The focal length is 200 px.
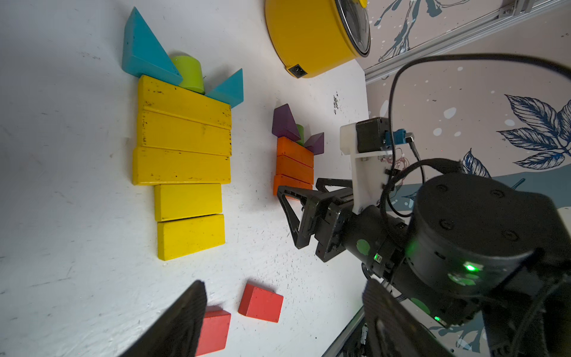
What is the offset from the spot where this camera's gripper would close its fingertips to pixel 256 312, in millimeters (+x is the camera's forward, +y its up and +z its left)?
(143, -103, 33)

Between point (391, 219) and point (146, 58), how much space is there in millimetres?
263

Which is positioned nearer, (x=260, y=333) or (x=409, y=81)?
(x=260, y=333)

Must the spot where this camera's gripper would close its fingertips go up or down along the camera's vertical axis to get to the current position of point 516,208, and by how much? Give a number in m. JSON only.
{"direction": "up", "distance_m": 0.032}

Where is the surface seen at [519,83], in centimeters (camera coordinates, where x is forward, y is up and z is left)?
(54.2, 23.1, -63.9)

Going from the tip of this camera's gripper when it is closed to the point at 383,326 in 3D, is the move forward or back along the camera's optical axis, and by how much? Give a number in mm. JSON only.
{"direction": "back", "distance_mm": 17}

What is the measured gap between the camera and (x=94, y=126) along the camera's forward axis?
15.6 centimetres

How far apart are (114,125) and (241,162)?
0.13 m

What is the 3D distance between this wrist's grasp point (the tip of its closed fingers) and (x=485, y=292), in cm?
13.4

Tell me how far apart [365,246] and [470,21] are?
2.663ft

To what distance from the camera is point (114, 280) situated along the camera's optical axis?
0.509 feet

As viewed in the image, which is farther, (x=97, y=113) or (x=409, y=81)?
(x=409, y=81)

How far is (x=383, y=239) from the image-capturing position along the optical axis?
194 mm

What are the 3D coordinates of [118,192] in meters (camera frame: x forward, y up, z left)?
(0.163, -0.014, 0.135)

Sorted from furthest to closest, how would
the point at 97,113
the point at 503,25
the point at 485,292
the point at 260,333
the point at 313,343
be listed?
the point at 503,25 > the point at 313,343 > the point at 260,333 > the point at 97,113 > the point at 485,292

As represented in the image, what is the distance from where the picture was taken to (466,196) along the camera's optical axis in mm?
128

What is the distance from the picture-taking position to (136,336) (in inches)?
6.34

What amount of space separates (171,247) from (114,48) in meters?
0.17

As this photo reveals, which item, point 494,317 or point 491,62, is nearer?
point 494,317

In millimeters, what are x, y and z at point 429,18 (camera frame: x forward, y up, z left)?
(599, 438, -437)

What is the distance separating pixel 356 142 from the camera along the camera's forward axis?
20.8cm

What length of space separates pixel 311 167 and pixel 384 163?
0.15 meters

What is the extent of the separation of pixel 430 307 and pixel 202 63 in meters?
0.32

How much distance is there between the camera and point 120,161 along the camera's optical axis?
6.53 inches

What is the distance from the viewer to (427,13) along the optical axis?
0.58 metres

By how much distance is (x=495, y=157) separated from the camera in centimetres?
55.5

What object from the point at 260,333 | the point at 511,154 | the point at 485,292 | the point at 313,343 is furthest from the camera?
the point at 511,154
